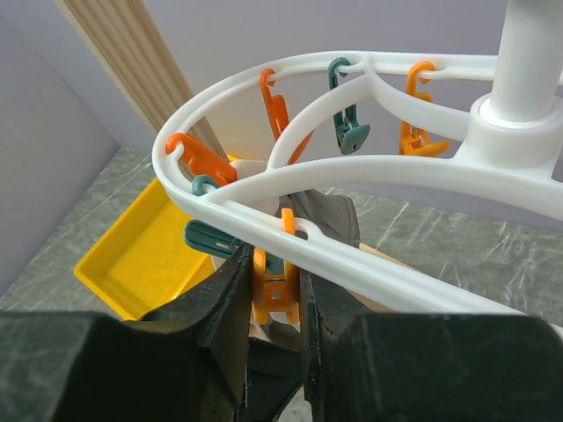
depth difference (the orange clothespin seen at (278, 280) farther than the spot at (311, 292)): 3.4 cm
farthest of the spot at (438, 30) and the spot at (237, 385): the spot at (438, 30)
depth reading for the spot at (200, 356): 6.5 cm
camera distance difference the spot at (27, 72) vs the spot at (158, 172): 59.5 cm
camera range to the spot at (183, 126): 17.4 cm
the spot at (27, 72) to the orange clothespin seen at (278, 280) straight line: 89.4 cm
